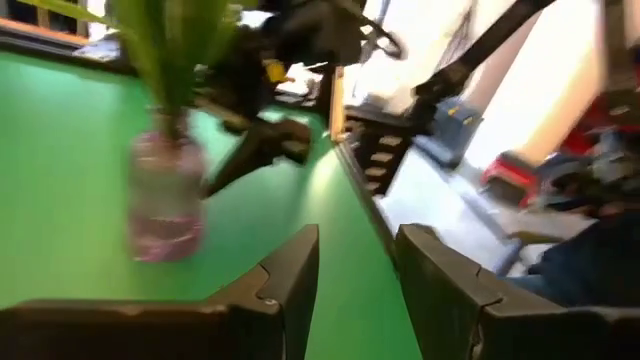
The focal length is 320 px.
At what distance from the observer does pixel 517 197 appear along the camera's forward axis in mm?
2669

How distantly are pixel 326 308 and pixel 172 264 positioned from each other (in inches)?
5.63

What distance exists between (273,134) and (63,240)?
0.657 feet

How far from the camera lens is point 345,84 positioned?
24.71 inches

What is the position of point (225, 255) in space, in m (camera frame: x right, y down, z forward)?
(-0.094, 0.069, 0.312)

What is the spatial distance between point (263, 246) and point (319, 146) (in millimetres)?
265

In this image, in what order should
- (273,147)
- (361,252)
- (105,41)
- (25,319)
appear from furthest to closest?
(105,41)
(361,252)
(273,147)
(25,319)

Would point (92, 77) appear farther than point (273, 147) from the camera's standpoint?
Yes

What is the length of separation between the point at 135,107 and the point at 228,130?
24.1cm

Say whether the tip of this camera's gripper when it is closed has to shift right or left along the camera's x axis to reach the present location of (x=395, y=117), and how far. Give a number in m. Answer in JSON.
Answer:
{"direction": "right", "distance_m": 0.158}

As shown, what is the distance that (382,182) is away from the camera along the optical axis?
0.80 metres

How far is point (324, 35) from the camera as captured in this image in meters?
0.29

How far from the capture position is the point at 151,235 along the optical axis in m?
0.26

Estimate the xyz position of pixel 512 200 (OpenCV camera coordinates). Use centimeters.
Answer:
(158.7, 14.2, 269.1)

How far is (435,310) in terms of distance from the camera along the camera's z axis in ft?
0.24

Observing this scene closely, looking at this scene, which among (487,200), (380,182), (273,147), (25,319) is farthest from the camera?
(487,200)

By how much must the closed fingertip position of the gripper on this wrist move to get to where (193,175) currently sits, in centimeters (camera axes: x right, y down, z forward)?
(-10.4, -2.5, 12.6)

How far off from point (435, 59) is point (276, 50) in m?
3.40

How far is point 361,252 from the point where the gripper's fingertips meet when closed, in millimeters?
269

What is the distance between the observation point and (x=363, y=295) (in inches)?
12.59

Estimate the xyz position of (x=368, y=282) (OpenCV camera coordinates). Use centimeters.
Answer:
(4.7, 10.2, 33.5)

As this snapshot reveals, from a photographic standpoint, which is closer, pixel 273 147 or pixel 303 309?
pixel 303 309

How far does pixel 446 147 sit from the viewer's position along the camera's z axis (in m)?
3.08

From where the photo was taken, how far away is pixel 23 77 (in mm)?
461

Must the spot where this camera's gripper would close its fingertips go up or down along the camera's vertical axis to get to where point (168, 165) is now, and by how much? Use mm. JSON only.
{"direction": "up", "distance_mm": 31}

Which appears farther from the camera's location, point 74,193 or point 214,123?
point 214,123

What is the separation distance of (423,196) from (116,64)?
2.06m
